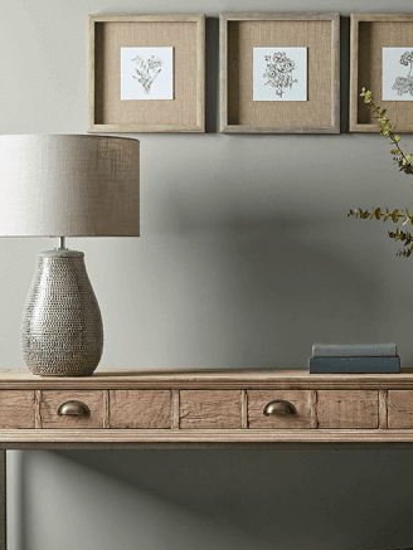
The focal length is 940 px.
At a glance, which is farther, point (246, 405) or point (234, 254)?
point (234, 254)

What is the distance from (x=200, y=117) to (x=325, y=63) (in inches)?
16.1

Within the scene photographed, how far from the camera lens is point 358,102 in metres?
2.83

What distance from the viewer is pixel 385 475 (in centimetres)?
281

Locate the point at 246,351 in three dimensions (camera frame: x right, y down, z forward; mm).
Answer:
(121, 236, 2866)

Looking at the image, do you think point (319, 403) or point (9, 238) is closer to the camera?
point (319, 403)

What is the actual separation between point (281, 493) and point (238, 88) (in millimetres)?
1240

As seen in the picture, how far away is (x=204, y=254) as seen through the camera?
2.89m

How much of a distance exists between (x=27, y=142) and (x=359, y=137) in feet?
3.29

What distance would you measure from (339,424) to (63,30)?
57.9 inches

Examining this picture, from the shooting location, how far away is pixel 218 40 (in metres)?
2.90

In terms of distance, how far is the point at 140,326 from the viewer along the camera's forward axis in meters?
2.89

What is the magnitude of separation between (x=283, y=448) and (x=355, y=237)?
2.62 ft

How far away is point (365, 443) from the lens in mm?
2318

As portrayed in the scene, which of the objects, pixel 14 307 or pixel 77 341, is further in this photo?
pixel 14 307

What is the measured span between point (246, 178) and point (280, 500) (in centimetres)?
99

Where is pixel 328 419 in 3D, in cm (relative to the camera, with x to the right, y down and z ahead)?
(31, 37, 236)

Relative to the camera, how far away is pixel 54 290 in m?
2.49

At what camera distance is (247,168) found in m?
2.88

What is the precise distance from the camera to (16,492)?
2.90m

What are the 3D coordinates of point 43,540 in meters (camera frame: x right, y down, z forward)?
(-0.50, 0.82, 2.88)
